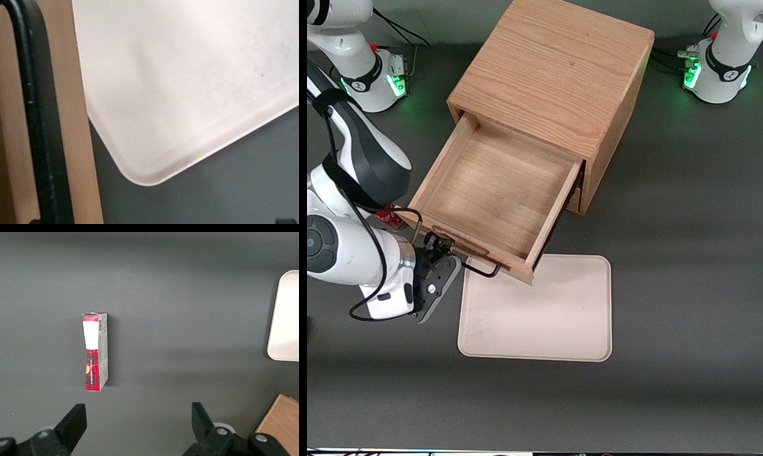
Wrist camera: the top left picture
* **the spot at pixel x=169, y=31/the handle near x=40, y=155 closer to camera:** handle near x=40, y=155
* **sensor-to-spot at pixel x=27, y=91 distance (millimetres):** 143
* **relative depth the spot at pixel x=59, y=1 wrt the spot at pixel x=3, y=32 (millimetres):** 57
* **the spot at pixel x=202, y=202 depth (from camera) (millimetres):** 405
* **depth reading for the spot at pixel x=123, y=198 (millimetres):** 433
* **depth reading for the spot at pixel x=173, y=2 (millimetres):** 390
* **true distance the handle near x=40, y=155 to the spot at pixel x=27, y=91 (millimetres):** 24
